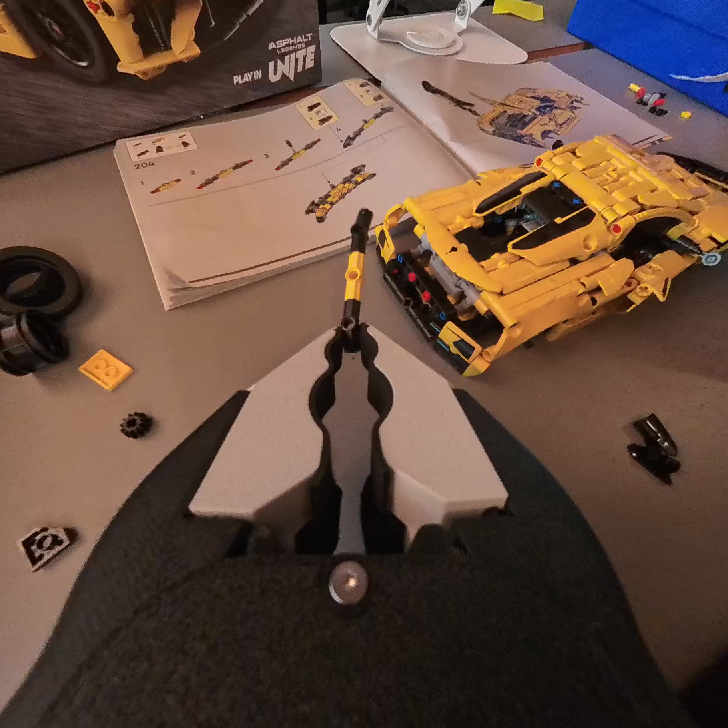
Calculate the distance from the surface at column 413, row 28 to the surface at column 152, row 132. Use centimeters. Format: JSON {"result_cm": 37.0}
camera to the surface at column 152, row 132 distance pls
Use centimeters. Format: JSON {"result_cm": 28.6}
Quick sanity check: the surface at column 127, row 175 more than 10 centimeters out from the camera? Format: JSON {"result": true}
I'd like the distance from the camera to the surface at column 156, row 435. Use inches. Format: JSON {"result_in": 6.6}
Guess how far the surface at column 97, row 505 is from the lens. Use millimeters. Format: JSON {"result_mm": 151}
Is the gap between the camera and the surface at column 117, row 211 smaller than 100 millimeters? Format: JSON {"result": false}
